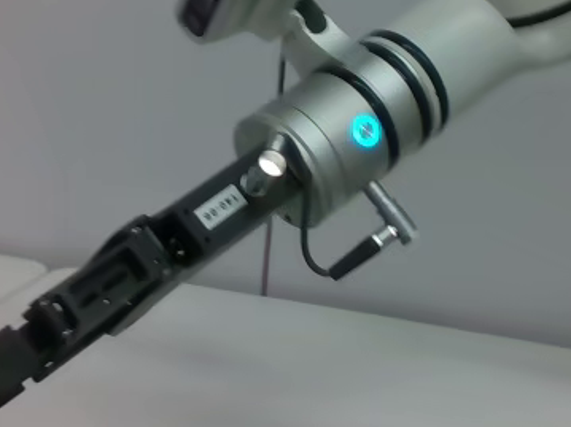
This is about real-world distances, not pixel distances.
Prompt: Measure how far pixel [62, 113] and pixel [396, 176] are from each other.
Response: approx. 30.1 centimetres

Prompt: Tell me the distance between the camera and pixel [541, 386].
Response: approx. 71.4 centimetres

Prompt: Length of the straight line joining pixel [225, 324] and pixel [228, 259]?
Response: approx. 9.4 centimetres

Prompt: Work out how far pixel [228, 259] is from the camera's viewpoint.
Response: approx. 85.6 centimetres

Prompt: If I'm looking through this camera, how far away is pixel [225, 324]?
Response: approx. 77.4 centimetres

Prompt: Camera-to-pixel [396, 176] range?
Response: approx. 80.7 centimetres

